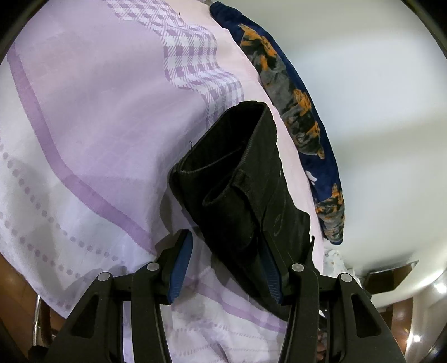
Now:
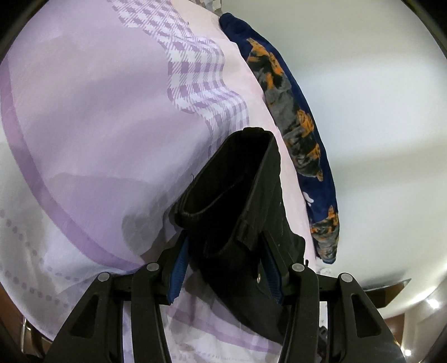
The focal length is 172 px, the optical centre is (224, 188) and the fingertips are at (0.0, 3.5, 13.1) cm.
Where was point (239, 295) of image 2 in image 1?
[244, 263]
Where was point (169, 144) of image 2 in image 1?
[168, 114]
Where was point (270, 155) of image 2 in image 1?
[264, 122]
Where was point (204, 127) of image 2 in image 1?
[200, 100]
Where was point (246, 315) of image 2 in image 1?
[254, 283]
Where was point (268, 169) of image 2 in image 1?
[263, 133]
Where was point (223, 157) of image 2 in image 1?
[221, 129]
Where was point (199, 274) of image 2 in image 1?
[202, 239]
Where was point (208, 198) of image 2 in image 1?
[207, 163]
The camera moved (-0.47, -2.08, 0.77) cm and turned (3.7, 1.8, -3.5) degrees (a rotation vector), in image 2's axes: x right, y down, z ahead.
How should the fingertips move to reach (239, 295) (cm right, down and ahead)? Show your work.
Same point in image 1: (244, 263)
Lens distortion: too large to triangulate
Estimated depth ≈ 11.8 cm
Right of the camera ≈ 1.1 cm
Down from the camera ≈ 8.5 cm
Offset = (right, down, depth) − fingertips = (1.1, 8.5, 11.8) − (0.0, 3.5, 13.1) = (1.1, 5.0, -1.3) cm
Between the fingers? no
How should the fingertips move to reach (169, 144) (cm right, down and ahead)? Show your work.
Same point in image 1: (168, 114)
Lens distortion: too large to triangulate
Estimated depth ≈ 11.3 cm
Right of the camera ≈ -3.8 cm
Down from the camera ≈ -3.1 cm
Offset = (right, down, depth) − fingertips = (-3.8, -3.1, 11.3) − (0.0, 3.5, 13.1) = (-3.8, -6.6, -1.8) cm
Between the fingers? no
